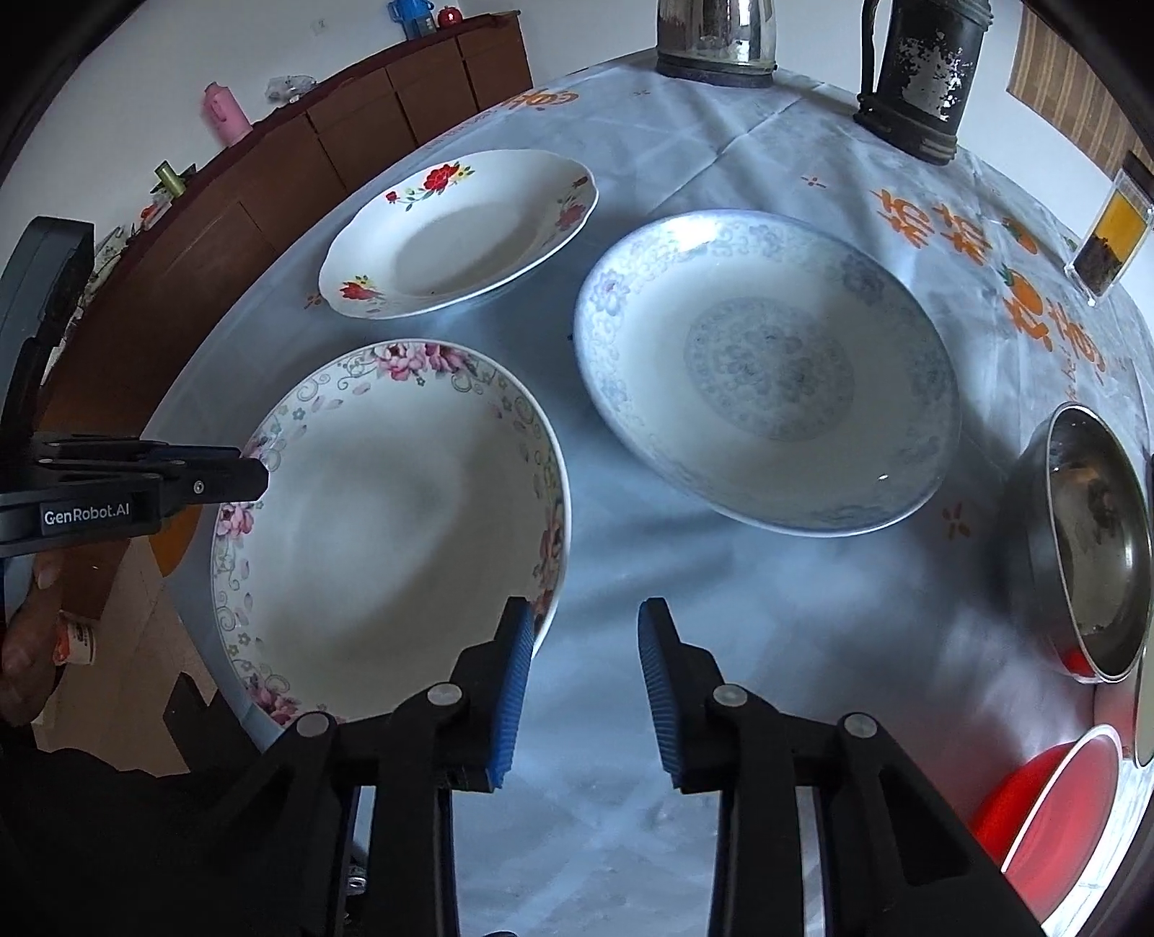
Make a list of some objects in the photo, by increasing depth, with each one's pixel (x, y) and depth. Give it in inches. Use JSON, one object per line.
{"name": "white floral plate", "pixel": [416, 488], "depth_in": 7.3}
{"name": "white floral plate", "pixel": [767, 367], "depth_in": 7.4}
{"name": "white floral plate", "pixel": [467, 227], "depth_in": 9.9}

